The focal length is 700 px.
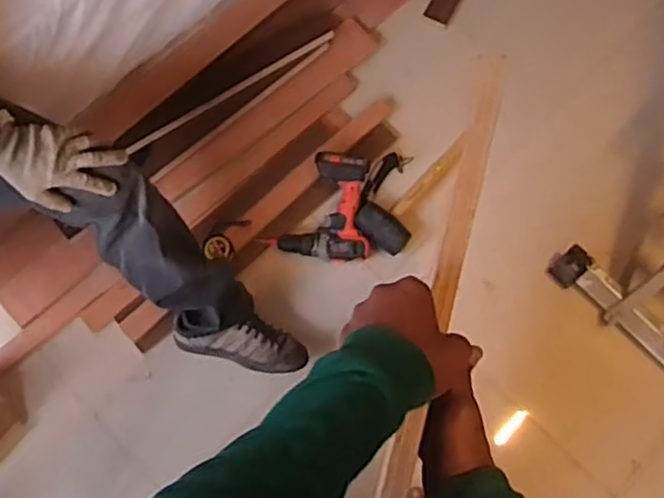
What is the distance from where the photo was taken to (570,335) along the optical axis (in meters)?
1.40

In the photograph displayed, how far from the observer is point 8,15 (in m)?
1.07

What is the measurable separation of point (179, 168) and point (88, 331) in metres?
0.40

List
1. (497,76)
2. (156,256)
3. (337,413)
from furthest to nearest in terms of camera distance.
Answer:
1. (497,76)
2. (156,256)
3. (337,413)

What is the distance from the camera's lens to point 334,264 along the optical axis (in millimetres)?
1450

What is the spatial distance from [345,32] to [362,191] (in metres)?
0.39

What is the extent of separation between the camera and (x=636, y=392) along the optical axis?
1.36 metres

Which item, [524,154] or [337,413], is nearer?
[337,413]

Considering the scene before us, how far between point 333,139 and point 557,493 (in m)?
0.84

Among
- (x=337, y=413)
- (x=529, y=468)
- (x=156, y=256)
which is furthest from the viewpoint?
(x=529, y=468)

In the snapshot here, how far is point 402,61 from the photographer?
158.8 centimetres

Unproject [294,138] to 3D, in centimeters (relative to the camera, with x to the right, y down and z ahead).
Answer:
(-8.6, -25.5, 160.1)

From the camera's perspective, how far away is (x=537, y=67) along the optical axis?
5.121 feet

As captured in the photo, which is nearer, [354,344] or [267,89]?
[354,344]

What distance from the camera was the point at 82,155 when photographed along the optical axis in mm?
1025

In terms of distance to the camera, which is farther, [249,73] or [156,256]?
[249,73]

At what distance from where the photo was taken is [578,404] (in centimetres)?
137.7

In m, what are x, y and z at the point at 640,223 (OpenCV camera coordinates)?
(0.648, -0.056, 1.484)

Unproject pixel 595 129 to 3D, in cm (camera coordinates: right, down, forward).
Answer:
(57.9, -26.4, 154.1)

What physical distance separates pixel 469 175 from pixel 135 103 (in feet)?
3.41

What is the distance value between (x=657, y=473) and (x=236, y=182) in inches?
40.33

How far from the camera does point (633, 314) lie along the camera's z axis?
4.474 ft

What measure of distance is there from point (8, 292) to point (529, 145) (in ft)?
3.68
